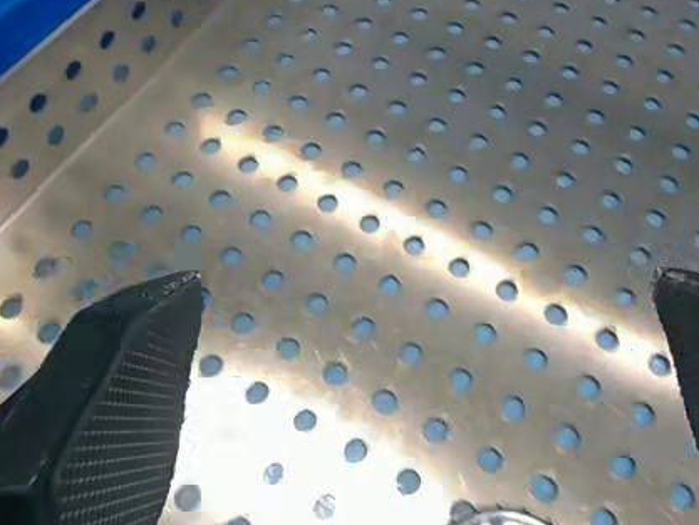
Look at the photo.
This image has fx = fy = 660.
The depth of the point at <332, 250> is 9 in.
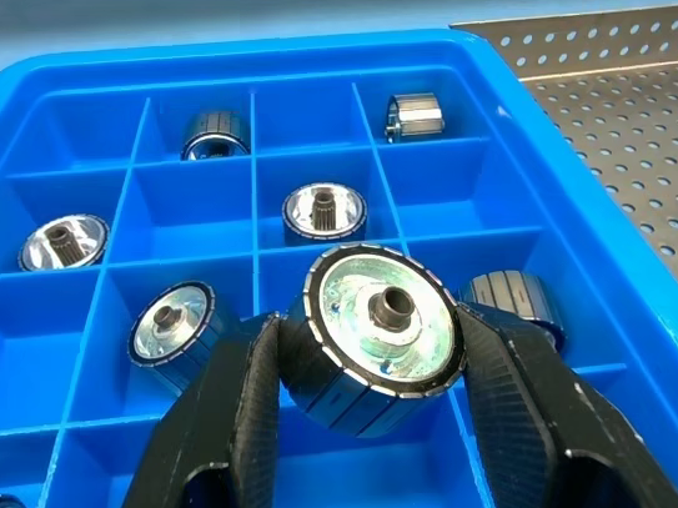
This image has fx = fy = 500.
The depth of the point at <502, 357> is 3 in.
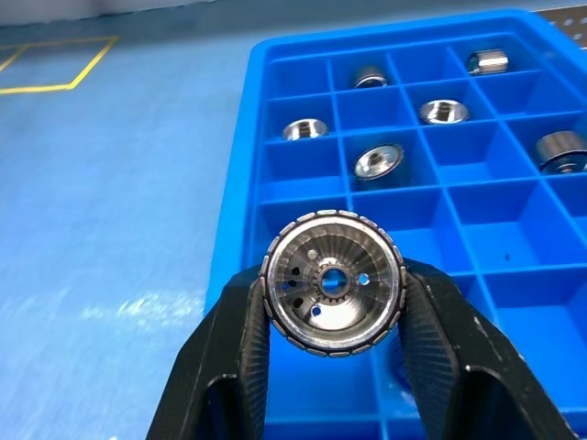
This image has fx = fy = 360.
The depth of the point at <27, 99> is 16 in.
